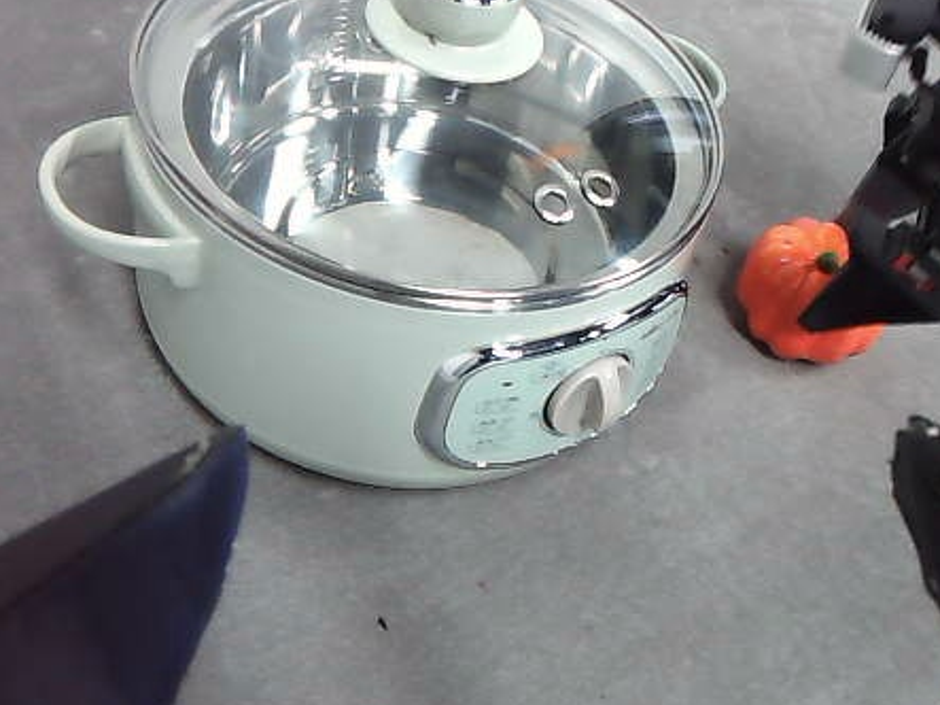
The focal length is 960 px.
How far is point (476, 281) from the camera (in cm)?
50.7
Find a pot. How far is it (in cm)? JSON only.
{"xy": [421, 166], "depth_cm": 52.2}
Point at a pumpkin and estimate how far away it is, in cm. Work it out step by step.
Pixel: (798, 255)
Opposite edges: (774, 225), (831, 362)
Apparent span = √((831 − 774)² + (362 − 225)²) = 148 px
Real span ≈ 8.0 cm
Distance from the camera = focal length × real span / apparent span = 960 × 8.0 / 148 = 51.9 cm
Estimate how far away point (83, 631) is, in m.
0.093
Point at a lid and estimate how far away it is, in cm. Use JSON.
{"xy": [421, 117], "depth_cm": 50.0}
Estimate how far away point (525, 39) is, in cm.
37.5
